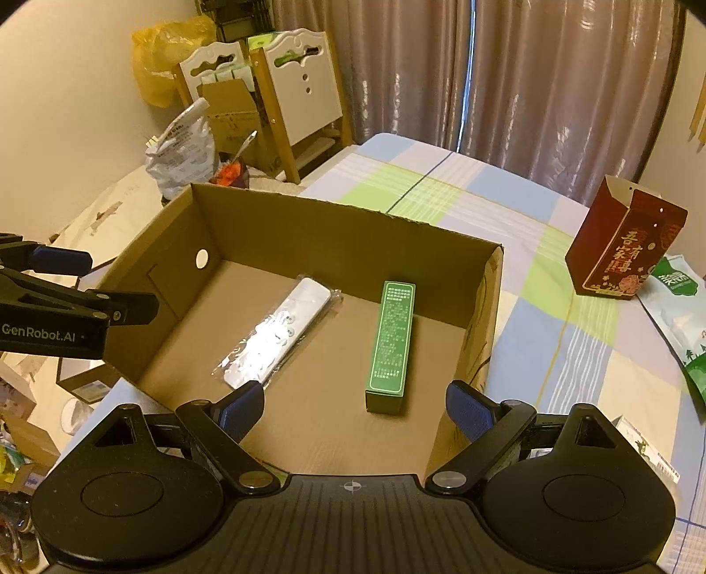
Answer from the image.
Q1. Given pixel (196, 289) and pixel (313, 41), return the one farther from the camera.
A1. pixel (313, 41)

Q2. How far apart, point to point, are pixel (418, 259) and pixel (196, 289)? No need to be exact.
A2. 11 inches

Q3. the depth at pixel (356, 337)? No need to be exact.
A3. 14 inches

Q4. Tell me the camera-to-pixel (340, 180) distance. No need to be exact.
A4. 20 inches

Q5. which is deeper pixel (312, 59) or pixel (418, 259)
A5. pixel (312, 59)

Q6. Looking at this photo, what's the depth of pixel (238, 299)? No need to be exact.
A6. 15 inches

